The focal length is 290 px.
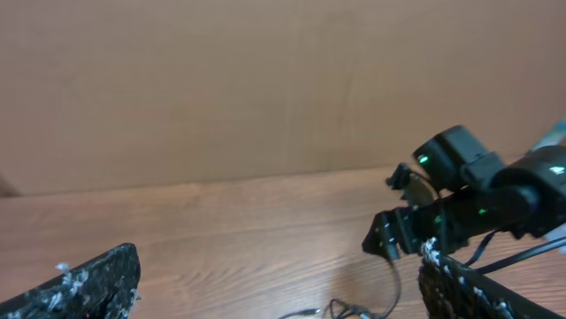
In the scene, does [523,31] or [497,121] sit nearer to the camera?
[523,31]

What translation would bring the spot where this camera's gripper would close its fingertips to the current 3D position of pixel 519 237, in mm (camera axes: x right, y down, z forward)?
(242, 45, 196)

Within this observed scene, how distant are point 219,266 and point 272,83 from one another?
417 mm

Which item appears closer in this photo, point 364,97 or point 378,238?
point 378,238

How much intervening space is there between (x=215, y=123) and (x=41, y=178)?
0.47 m

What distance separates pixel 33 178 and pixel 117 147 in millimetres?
244

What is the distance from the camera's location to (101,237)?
67.1 cm

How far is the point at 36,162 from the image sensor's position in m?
0.67

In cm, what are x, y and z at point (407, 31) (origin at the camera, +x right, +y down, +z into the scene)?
(24.7, -25.7, 57.2)

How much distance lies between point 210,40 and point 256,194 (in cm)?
40.5

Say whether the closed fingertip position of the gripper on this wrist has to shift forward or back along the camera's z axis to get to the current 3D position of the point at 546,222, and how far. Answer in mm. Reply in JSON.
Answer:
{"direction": "forward", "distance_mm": 166}

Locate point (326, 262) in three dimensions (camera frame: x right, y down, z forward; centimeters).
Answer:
(9.8, 23.4, 65.6)

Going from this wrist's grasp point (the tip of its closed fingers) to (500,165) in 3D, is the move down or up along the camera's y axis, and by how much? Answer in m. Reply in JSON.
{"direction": "up", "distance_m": 0.028}

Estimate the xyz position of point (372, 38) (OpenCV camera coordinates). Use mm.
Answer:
(178, -243, 573)

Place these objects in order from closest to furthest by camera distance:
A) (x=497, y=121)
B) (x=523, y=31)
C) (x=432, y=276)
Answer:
1. (x=432, y=276)
2. (x=523, y=31)
3. (x=497, y=121)

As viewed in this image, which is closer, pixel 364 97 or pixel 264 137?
pixel 364 97

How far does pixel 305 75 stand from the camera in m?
0.61

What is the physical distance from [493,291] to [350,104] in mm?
649

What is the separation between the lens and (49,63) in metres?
0.52

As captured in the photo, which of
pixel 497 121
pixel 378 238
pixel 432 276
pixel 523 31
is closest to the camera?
pixel 432 276

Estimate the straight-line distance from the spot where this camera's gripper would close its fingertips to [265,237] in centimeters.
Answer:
62.0

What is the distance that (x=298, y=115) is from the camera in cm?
68.6

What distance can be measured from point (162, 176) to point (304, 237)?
16.06 inches

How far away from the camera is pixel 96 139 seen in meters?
0.65

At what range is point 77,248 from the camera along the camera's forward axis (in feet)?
2.12

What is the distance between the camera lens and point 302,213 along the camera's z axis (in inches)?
29.36

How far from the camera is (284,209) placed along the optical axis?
0.75 metres
